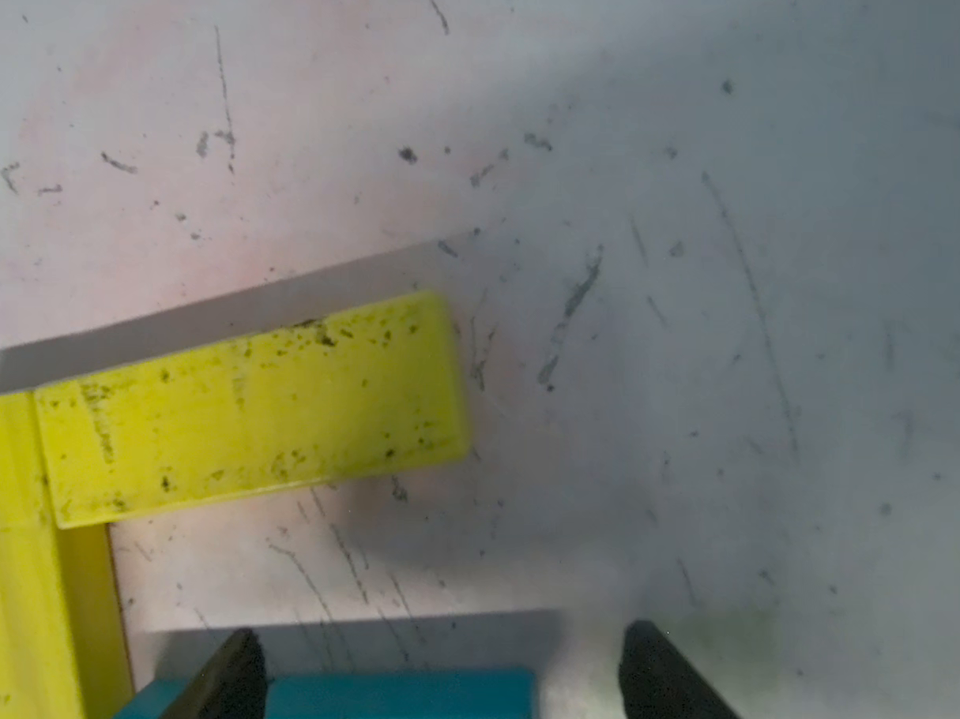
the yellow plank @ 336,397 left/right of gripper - Left
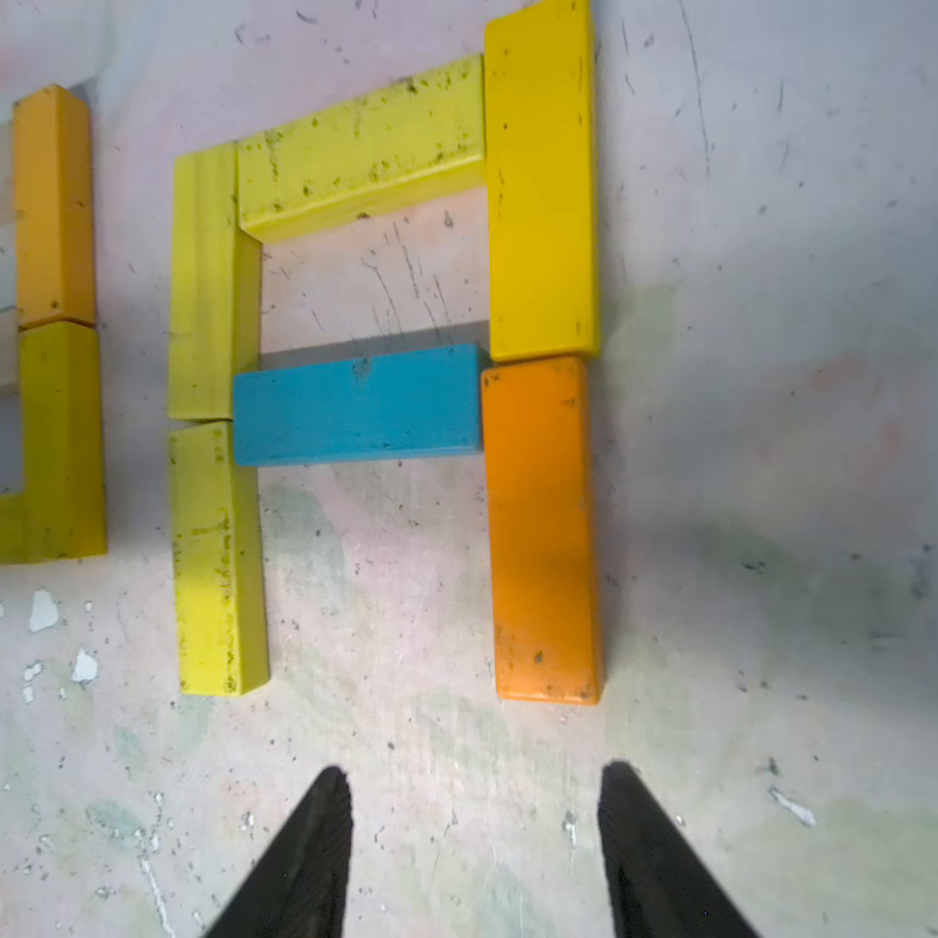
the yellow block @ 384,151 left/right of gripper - Left
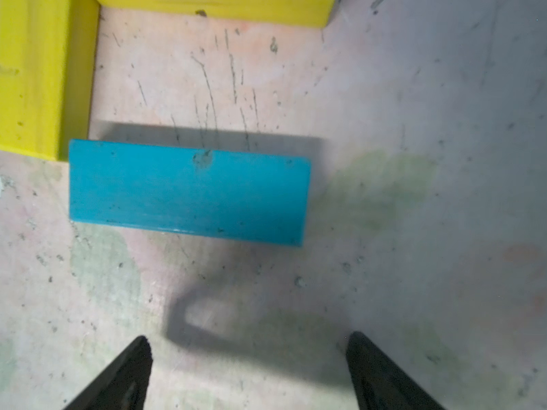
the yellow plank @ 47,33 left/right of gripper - Left
